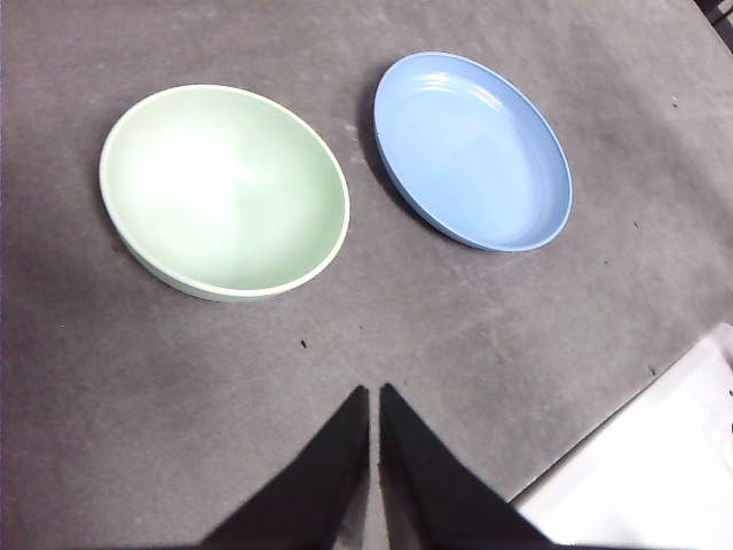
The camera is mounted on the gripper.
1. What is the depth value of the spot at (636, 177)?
That's 23.0 inches.
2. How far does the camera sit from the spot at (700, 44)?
It's about 32.7 inches away.
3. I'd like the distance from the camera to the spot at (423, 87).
Its depth is about 18.7 inches.
